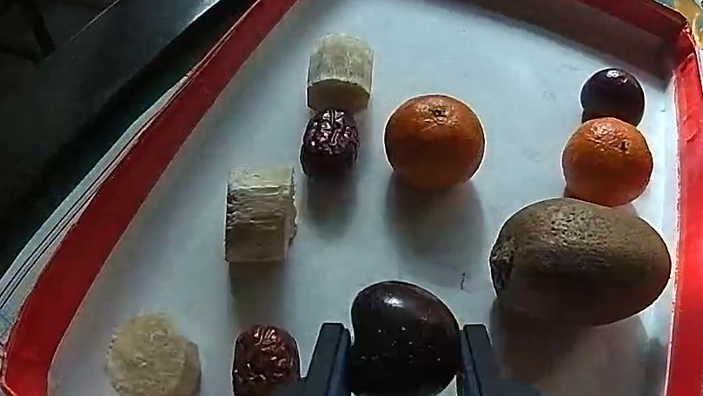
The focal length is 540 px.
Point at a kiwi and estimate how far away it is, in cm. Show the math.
Pixel: (566, 258)
Edge pixels: (565, 322), (595, 205)
Size in pixels = √((595 − 565)² + (322 − 205)²) = 121 px
True size ≈ 3.6 cm
Distance = focal length × true size / size in pixels = 540 × 3.6 / 121 = 16.1 cm
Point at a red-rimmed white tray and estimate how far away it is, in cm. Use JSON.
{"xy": [488, 23], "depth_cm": 26.6}
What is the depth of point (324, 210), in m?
0.193
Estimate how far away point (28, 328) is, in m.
0.131
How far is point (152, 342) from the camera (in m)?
0.135
